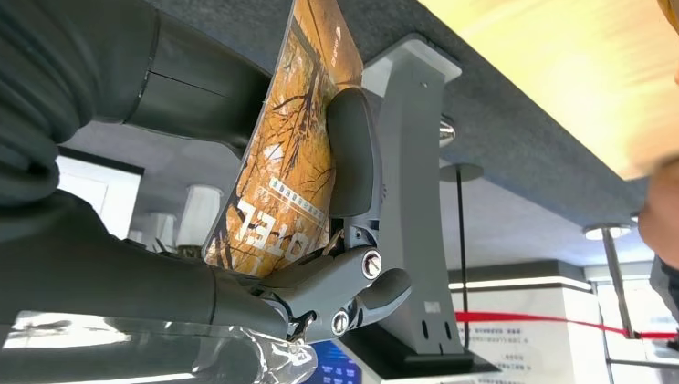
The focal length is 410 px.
Input: Estimate the distance from the camera to point [276, 30]. Report lengths in feet.
Output: about 4.7 ft
Input: Point [276, 30] to point [75, 148], how far? Report lengths in feet.
Output: about 6.1 ft
Input: how far away is point [75, 162] from the camera in this shot
Report lengths in feet.
Output: about 8.5 ft
